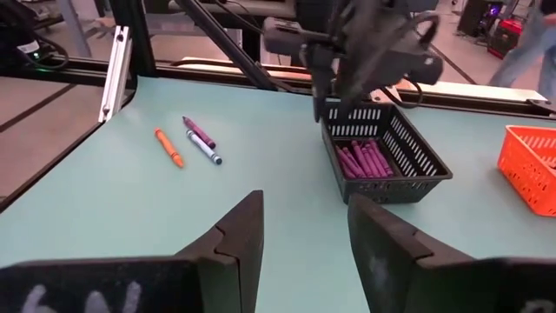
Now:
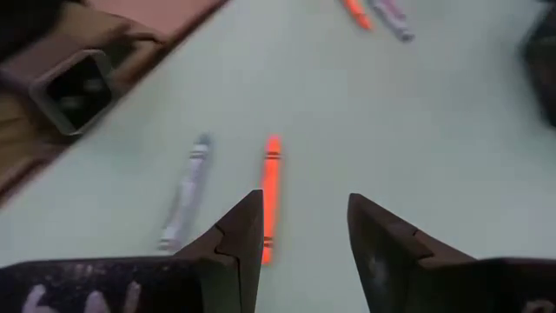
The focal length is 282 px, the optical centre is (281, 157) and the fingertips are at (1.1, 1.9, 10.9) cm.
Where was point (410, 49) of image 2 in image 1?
[224, 169]
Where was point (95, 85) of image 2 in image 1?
out of view
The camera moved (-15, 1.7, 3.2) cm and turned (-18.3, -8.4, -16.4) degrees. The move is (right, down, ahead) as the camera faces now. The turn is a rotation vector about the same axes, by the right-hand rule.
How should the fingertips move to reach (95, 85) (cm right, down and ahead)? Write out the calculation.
In image 1: out of view, so can't triangulate
Depth ≈ 16.4 cm
Right of the camera ≈ -11.0 cm
Down from the camera ≈ -4.2 cm
Offset = (right, down, depth) - fingertips = (-11.0, -4.2, 16.4) - (1.1, 1.9, 10.9) = (-12.1, -6.1, 5.5) cm
Between the fingers? no
